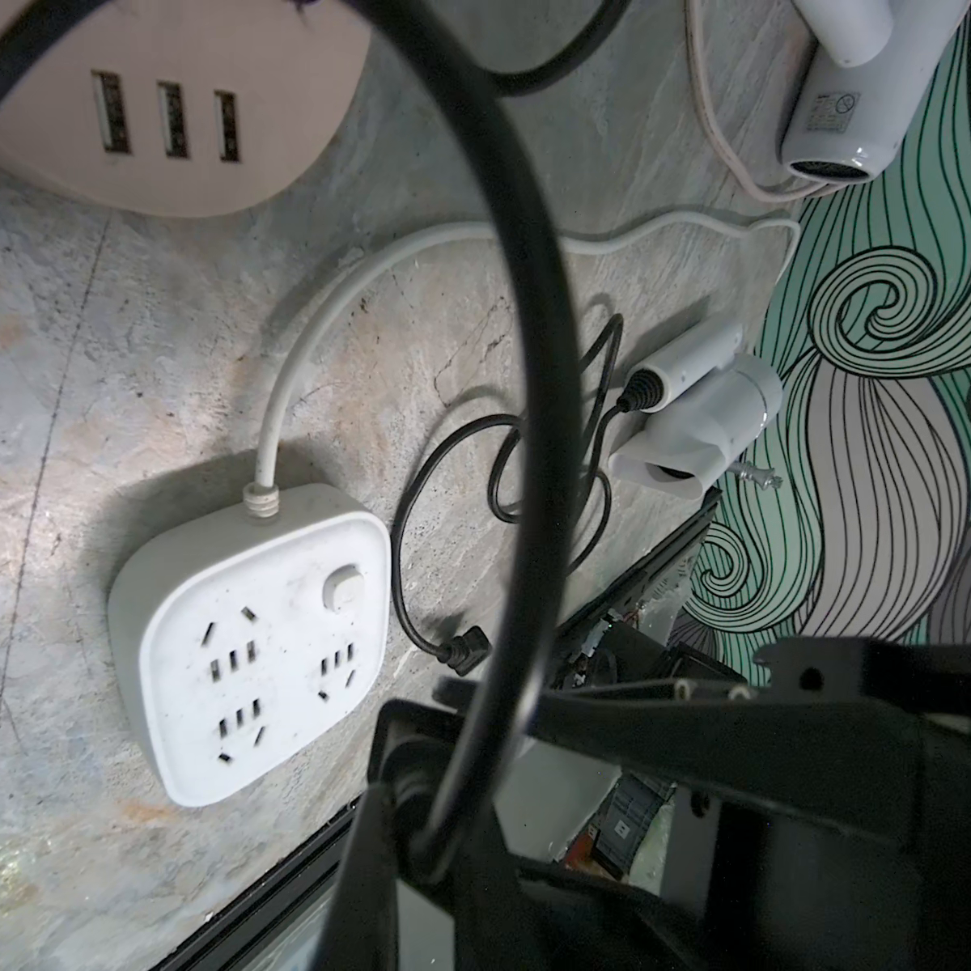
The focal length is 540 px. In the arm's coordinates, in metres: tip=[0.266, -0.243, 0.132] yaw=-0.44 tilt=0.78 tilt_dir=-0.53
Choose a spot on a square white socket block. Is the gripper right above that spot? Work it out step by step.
Square white socket block: at (244, 604)
Spot straight below the gripper: (159, 527)
Offset right in the picture ≈ 0.013 m
Offset up in the picture ≈ -0.024 m
Picture right, in the arm's axes = (cos(yaw), sin(yaw)) = (cos(-0.44), sin(-0.44)) = (0.905, -0.426)
Picture up, in the arm's axes = (-sin(yaw), cos(yaw)) = (0.426, 0.905)
Move = offset right × picture right + offset up × picture up = 0.013 × (0.905, -0.426) + (-0.024) × (0.426, 0.905) = (0.002, -0.027) m
Goal = tip + move = (0.266, -0.243) + (0.002, -0.027) = (0.268, -0.270) m
Length of the move = √(0.002² + (-0.027)²) = 0.027 m
Lined up (within 0.02 m)? 0.027 ≥ 0.02, so no
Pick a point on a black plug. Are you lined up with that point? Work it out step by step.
Black plug: at (465, 649)
Spot straight below the gripper: (159, 527)
Offset right in the picture ≈ 0.137 m
Offset up in the picture ≈ -0.140 m
Picture right, in the arm's axes = (cos(yaw), sin(yaw)) = (cos(-0.44), sin(-0.44)) = (0.905, -0.426)
Picture up, in the arm's axes = (-sin(yaw), cos(yaw)) = (0.426, 0.905)
Move = offset right × picture right + offset up × picture up = 0.137 × (0.905, -0.426) + (-0.140) × (0.426, 0.905) = (0.064, -0.185) m
Goal = tip + move = (0.266, -0.243) + (0.064, -0.185) = (0.330, -0.428) m
Length of the move = √(0.064² + (-0.185)²) = 0.196 m
Lined up (within 0.02 m)? 0.196 ≥ 0.02, so no
